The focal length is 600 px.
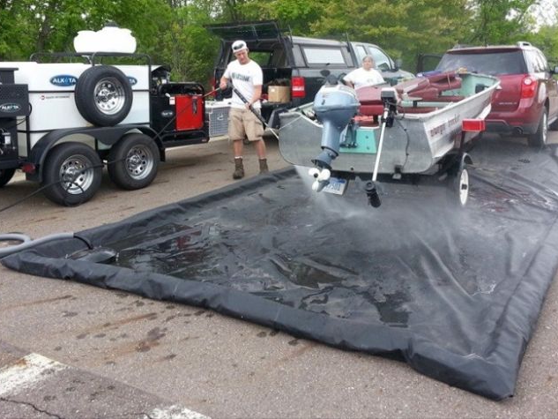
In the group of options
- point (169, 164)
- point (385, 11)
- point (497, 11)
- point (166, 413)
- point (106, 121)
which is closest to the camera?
point (166, 413)

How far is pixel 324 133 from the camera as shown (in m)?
5.17

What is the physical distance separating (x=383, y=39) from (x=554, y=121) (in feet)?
28.5

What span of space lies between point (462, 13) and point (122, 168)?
16.3 metres

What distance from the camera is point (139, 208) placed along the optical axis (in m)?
7.04

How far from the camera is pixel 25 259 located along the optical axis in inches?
193

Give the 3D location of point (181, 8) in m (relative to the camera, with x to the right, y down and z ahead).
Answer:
(-3.43, -7.05, 20.93)

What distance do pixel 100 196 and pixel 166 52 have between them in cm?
1430

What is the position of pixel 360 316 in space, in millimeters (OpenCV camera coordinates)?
(532, 700, 3951)

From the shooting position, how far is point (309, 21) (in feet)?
68.3

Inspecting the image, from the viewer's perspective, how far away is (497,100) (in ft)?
30.8

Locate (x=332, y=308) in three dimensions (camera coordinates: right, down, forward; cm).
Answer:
(37, 67, 409)

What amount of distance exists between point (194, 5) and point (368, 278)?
66.4 feet

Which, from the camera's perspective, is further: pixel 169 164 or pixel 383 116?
pixel 169 164

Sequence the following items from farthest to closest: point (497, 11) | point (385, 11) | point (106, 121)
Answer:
point (497, 11)
point (385, 11)
point (106, 121)

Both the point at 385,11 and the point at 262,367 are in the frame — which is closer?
the point at 262,367

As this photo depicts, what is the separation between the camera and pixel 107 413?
2.96 metres

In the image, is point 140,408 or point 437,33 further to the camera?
point 437,33

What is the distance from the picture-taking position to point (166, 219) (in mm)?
6273

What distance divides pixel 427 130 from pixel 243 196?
2.76m

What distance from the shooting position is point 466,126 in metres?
6.11

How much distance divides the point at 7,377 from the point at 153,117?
18.6ft

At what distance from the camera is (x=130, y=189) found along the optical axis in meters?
7.99
